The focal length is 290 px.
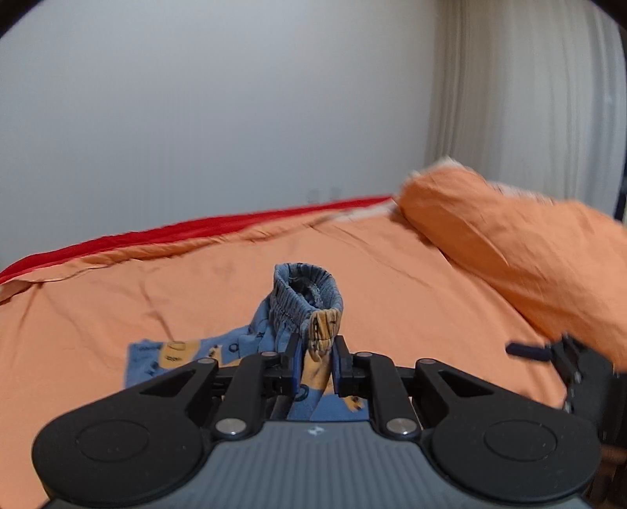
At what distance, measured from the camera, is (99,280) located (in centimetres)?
35.6

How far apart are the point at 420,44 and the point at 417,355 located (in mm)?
2435

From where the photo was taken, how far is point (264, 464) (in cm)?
4.8

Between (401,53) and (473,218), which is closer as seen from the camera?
(473,218)

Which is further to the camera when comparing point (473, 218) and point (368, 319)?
point (473, 218)

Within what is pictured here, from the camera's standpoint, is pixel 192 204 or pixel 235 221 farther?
pixel 192 204

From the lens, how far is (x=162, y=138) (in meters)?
1.100

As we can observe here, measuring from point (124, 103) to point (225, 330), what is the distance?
1.254m

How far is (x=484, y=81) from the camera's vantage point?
1.595 metres

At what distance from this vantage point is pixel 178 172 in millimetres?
1222

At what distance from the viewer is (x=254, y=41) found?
1101mm

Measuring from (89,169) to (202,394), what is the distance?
140.5 centimetres

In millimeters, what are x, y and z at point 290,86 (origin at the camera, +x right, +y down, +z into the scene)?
(-154, -1013, 1346)

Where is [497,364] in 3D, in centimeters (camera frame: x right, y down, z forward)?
(21.2, 10.9, 28.5)

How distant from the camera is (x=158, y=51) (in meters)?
0.867

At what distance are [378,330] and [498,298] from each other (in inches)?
9.04

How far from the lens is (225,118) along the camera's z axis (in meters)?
1.235

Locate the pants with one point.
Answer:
(309,309)
